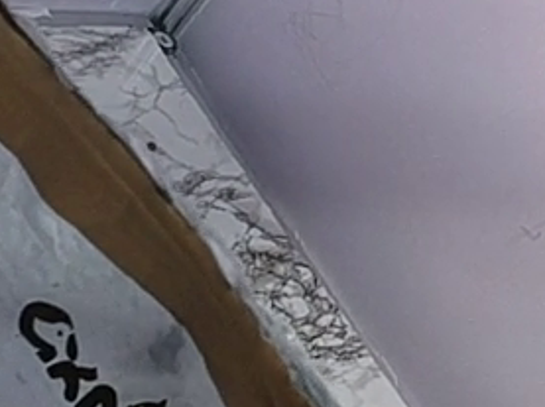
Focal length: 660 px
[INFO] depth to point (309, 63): 690 mm
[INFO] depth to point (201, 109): 698 mm
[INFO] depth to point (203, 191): 618 mm
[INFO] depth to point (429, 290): 652 mm
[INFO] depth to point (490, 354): 623 mm
